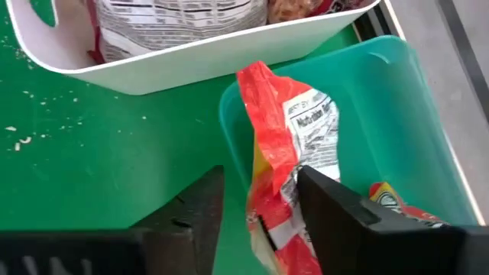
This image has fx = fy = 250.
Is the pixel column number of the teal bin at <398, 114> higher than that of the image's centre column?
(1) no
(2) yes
(2)

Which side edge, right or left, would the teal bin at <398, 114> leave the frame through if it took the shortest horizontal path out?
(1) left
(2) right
(2)

